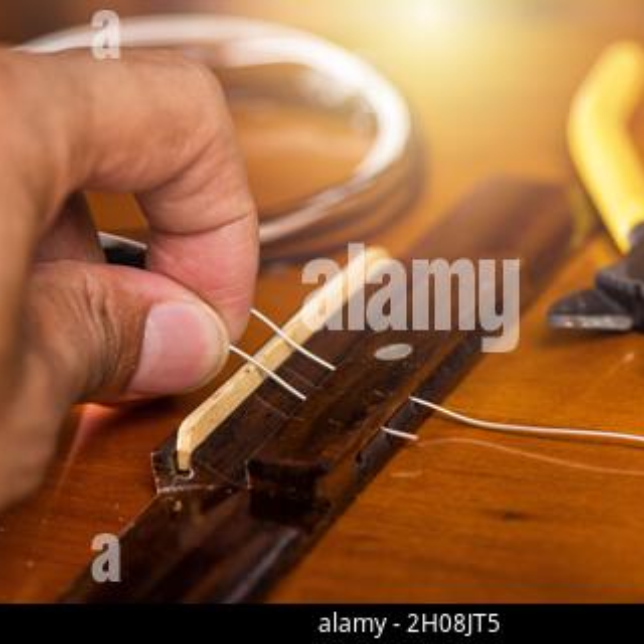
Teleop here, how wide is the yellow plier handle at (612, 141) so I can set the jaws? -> about 1.5 cm
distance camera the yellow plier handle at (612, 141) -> about 52.7 cm
